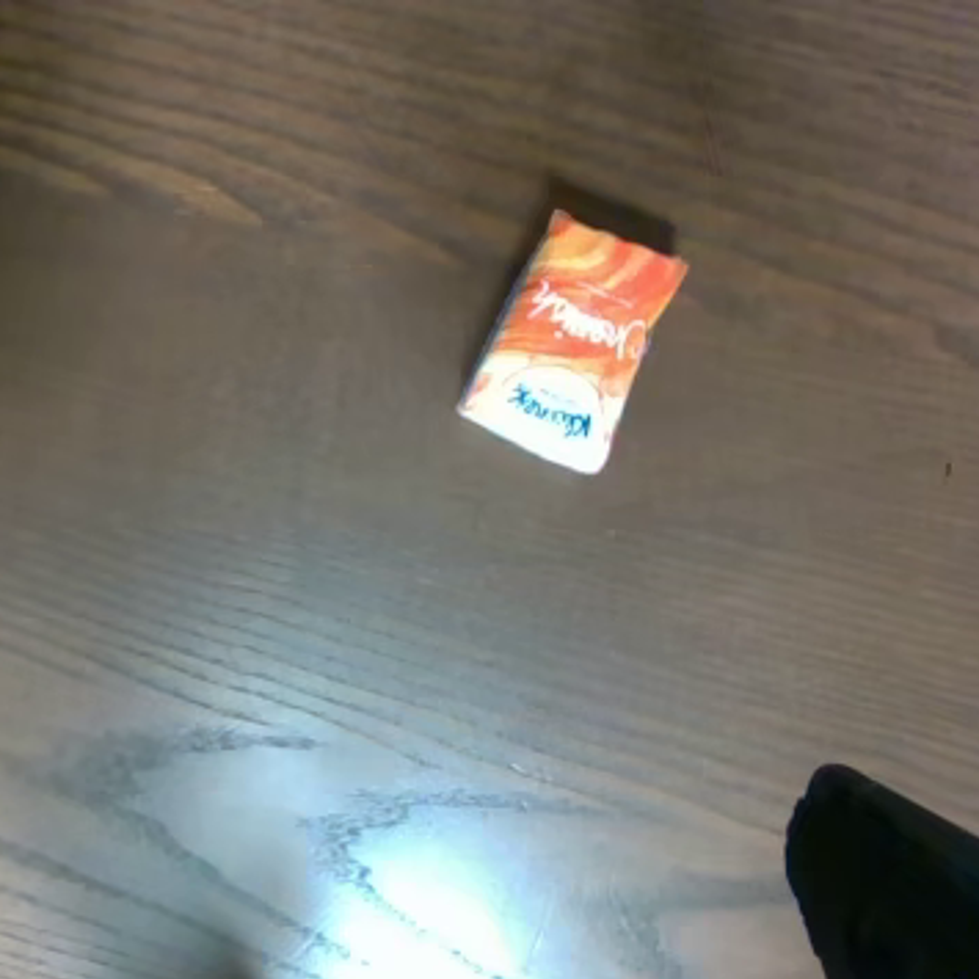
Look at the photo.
### Let me know the depth of the packet seen at column 599, row 285.
28.4 cm

### For a 2.5 cm opening, is the packet seen at column 599, row 285 narrow enough? Yes or no?
no

### How long is the packet seen at column 599, row 285?
7.3 cm

